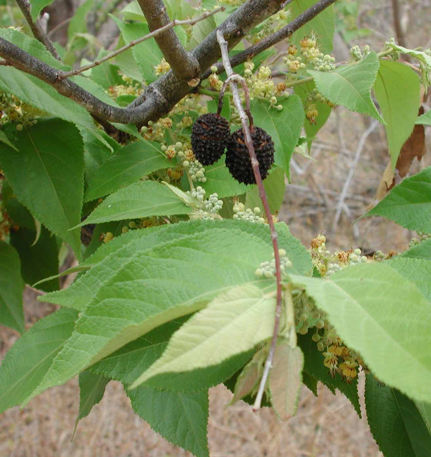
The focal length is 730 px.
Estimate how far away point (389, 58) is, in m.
0.410
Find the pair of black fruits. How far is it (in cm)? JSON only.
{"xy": [234, 146], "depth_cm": 33.1}
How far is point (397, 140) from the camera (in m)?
0.422
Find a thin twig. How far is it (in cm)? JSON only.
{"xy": [266, 208], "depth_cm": 25.9}
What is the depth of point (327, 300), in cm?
24.7
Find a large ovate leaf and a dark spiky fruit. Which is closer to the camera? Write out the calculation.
Large ovate leaf: at (158, 284), depth ≈ 26.2 cm
Dark spiky fruit: at (243, 157), depth ≈ 32.5 cm
Compare the depths: 26.2 < 32.5
Closer: large ovate leaf
